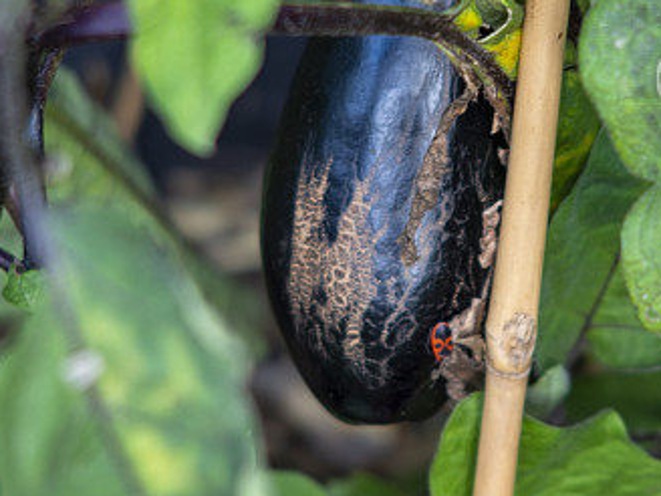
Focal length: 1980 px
Prompt: The curved dark branch at (323, 29) or the eggplant: which one is farther away from the camera?
Response: the eggplant

Prompt: How much distance separates the camera from the spot at (460, 140)? Measure in cm.
Response: 51.0 cm

Prompt: Identify whichever of the spot at (125, 263) and the spot at (585, 287) lies farther from the camera.
Response: the spot at (585, 287)

